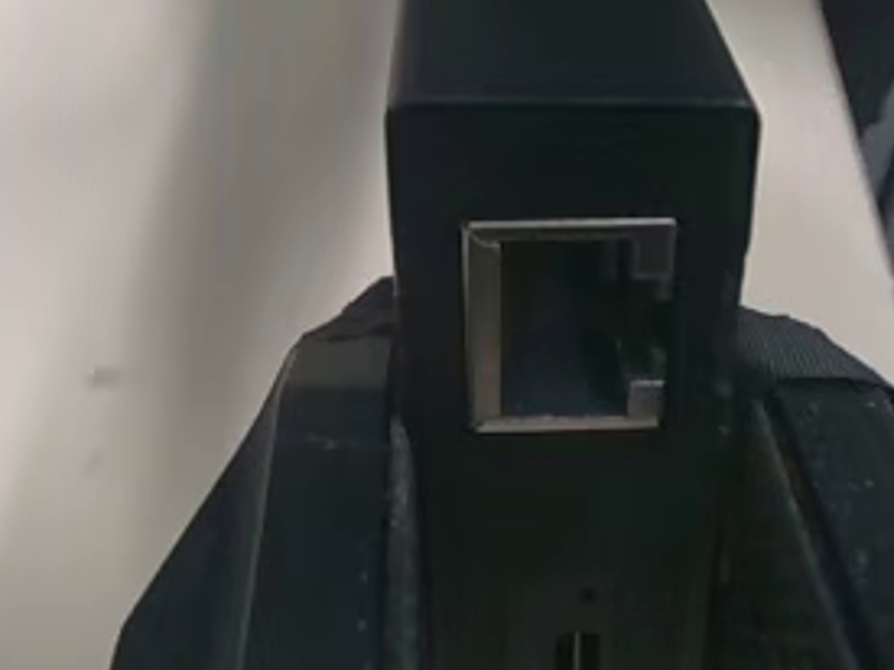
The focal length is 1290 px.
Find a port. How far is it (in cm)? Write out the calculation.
Position in the image: (567, 297)
Opposite edges: (570, 222), (570, 427)
Size in the image = 427 − 222 = 205 px
True size ≈ 1.2 cm
Depth = focal length × true size ÷ size in the image = 1290 × 1.2 ÷ 205 = 7.6 cm
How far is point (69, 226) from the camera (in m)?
0.23
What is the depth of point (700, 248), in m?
0.07
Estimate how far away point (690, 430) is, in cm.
7.4
